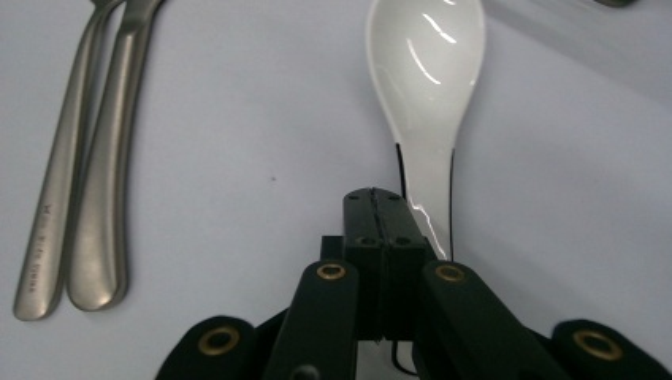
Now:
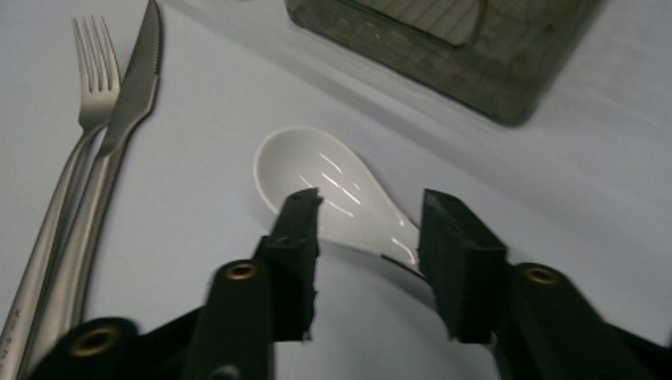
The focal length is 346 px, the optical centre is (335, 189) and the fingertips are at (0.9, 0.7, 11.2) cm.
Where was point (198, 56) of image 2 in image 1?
out of view
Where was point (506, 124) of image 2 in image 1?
[613, 4]
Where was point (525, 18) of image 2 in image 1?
out of view
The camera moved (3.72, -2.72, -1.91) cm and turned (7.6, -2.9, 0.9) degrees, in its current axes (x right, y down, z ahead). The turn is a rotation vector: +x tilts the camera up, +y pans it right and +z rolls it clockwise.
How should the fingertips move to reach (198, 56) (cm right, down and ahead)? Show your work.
Same point in image 1: out of view, so can't triangulate
Depth ≈ 20.3 cm
Right of the camera = (x - centre x) * depth / focal length = (198 - 335) * 20.3 / 346 = -8.0 cm
Down from the camera = (y - centre y) * depth / focal length = (56 - 189) * 20.3 / 346 = -7.8 cm
From the fingertips = (right, down, depth) - fingertips = (-8.0, -7.8, 20.3) - (0.9, 0.7, 11.2) = (-8.9, -8.5, 9.1) cm
If I closed now, would that point be between the fingertips? no
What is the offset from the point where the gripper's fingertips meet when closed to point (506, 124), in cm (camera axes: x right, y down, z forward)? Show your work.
Same point in image 1: (613, 4)
Lens distortion: small
Without the rotation = (613, 4) rotated by (-7.6, 2.9, -0.9) degrees = (622, 49)
Shift in x = 622 - 506 = 116 px
Pixels from centre = 622 - 335 = 287 px
Depth = (focal length * move right - pixels from centre * move ahead) / shift = (346 * 3.72 - 287 * (-1.91)) / 116 = (1287.12 - (-548.17)) / 116 = 1835.29 / 116 = 15.8 cm
Right of the camera = (x - centre x) * depth / focal length = (506 - 335) * 15.8 / 346 = 7.8 cm
Down from the camera = (y - centre y) * depth / focal length = (124 - 189) * 15.8 / 346 = -3.0 cm
From the fingertips = (right, down, depth) - fingertips = (7.8, -3.0, 15.8) - (0.9, 0.7, 11.2) = (6.9, -3.7, 4.6) cm
If I closed now, would that point be between the fingertips? no
